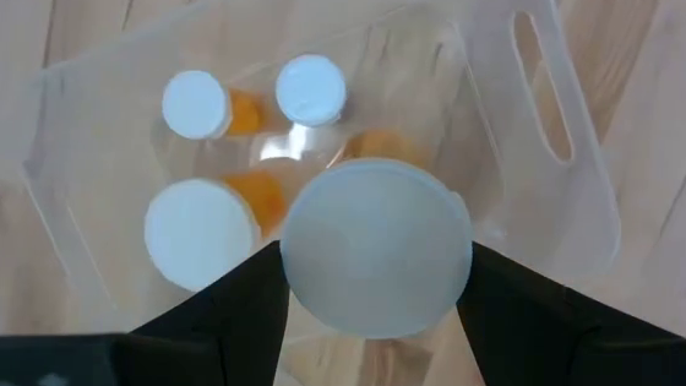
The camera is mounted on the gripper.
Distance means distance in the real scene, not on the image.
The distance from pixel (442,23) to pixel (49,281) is 0.272m.
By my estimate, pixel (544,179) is 0.207m from the camera.
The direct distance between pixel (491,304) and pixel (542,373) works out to 0.017m.
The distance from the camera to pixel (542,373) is 0.067m.
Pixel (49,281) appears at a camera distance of 0.237m.
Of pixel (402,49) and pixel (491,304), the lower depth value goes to pixel (491,304).
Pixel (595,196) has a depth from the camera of 0.206m.
